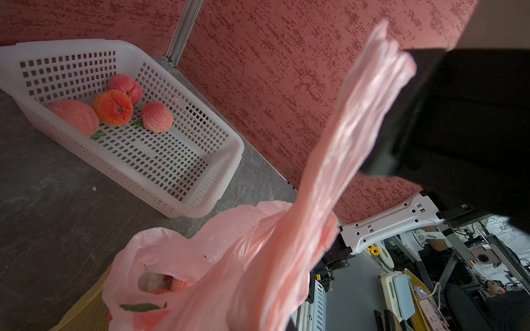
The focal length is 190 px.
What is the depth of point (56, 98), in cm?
32.7
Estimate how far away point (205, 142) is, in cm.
50.2
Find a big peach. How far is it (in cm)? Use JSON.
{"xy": [113, 105], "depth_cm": 35.9}
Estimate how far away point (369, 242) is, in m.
0.416
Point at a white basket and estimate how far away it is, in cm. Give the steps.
Location: (175, 167)
Endpoints: (84, 160), (153, 59)
Span in pixels = sqrt((153 - 84)^2 + (160 - 59)^2) = 122 px
Real span: about 25.8 cm
Distance = focal length * real span / span in pixels = 190 * 25.8 / 122 = 40.2 cm
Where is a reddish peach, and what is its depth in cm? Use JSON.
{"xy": [122, 83], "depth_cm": 40.1}
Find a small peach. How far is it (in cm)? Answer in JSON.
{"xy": [157, 117], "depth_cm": 41.6}
